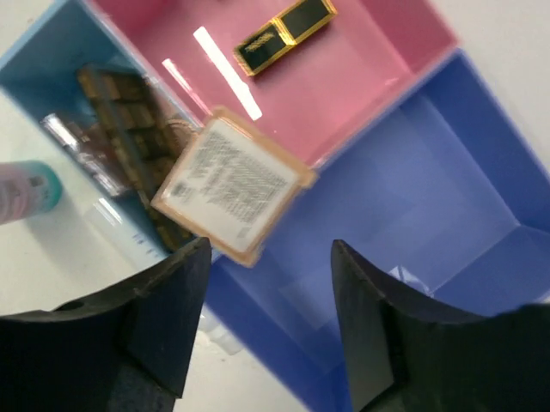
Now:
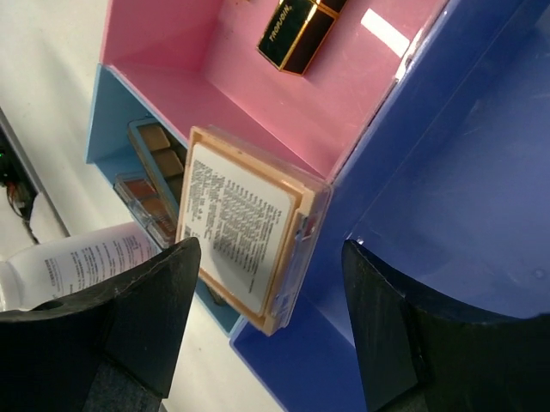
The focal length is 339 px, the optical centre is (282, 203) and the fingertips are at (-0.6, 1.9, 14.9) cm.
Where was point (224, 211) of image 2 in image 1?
[232, 175]
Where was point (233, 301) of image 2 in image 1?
[215, 242]
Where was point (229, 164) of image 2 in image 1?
[249, 142]
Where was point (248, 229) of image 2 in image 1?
[253, 191]
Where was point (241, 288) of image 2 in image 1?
[230, 234]
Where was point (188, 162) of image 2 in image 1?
[199, 130]
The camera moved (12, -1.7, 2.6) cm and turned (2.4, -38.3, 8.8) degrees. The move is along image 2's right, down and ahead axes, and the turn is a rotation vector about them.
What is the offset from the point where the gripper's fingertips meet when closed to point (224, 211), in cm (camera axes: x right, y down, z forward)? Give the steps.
Match in image 1: (232, 175)
Lens distortion: small
Without the rotation = (232, 175) rotated by (-2.4, 38.3, -8.8) degrees = (472, 176)
Parallax in x = 472 − 224 = 248 px
Pixels from centre = 472 − 282 = 190 px
Depth = (focal length × move right − pixels from centre × move ahead) ÷ parallax = (339 × 12 − 190 × 2.6) ÷ 248 = (4068 − 494) ÷ 248 = 3574 ÷ 248 = 14.4 cm
Right of the camera = (x − centre x) × depth ÷ focal length = (224 − 282) × 14.4 ÷ 339 = -2.5 cm
Down from the camera = (y − centre y) × depth ÷ focal length = (211 − 203) × 14.4 ÷ 339 = 0.3 cm
From the fingertips = (right, down, depth) − fingertips = (-2.5, 0.3, 14.4) − (-0.6, 1.9, 14.9) = (-1.9, -1.6, -0.5) cm
Would the fingertips close on that exact spot? maybe
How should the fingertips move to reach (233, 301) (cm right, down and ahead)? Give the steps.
Match in image 1: (215, 242)
Lens distortion: small
Without the rotation = (215, 242) rotated by (-2.4, 38.3, -8.8) degrees = (464, 254)
Parallax in x = 464 − 233 = 231 px
Pixels from centre = 464 − 282 = 182 px
Depth = (focal length × move right − pixels from centre × move ahead) ÷ parallax = (339 × 12 − 182 × 2.6) ÷ 231 = (4068 − 473.2) ÷ 231 = 3594.8 ÷ 231 = 15.6 cm
Right of the camera = (x − centre x) × depth ÷ focal length = (233 − 282) × 15.6 ÷ 339 = -2.3 cm
Down from the camera = (y − centre y) × depth ÷ focal length = (301 − 203) × 15.6 ÷ 339 = 4.5 cm
From the fingertips = (right, down, depth) − fingertips = (-2.3, 4.5, 15.6) − (-0.6, 1.9, 14.9) = (-1.7, 2.6, 0.7) cm
Would the fingertips close on that exact spot? no
